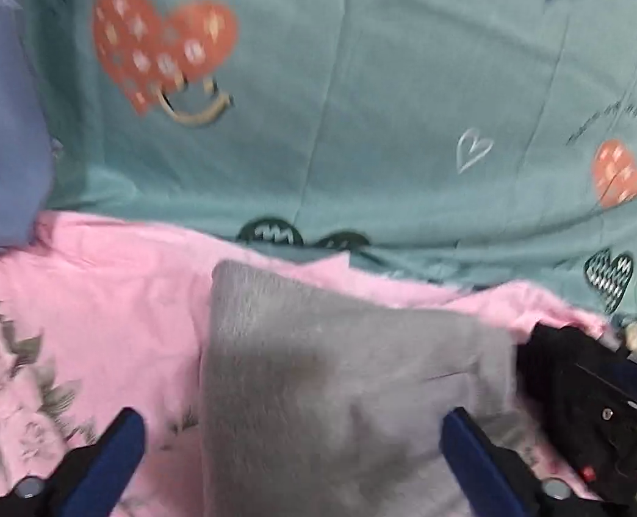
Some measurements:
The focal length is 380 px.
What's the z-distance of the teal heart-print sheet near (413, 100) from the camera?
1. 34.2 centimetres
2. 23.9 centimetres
1.
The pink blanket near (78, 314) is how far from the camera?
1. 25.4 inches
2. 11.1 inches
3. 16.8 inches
2.
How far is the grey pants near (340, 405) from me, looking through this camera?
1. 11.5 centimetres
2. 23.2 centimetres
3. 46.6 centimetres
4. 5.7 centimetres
2.
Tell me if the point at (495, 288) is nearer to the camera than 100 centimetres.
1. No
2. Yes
2.
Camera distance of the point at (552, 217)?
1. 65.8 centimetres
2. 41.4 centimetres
2.
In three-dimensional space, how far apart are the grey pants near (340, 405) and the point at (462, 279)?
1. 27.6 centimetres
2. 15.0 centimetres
1.
